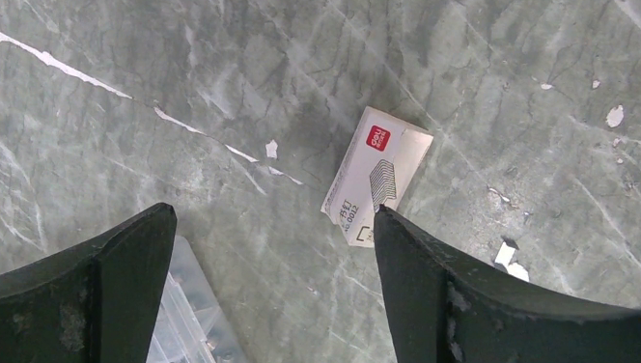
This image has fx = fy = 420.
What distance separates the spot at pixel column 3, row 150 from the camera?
221 mm
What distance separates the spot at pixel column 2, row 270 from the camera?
246 mm
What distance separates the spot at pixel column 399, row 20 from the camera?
173 mm
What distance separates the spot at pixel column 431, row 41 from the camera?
173 mm
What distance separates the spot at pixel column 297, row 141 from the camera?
194 mm
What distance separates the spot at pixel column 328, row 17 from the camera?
177 mm
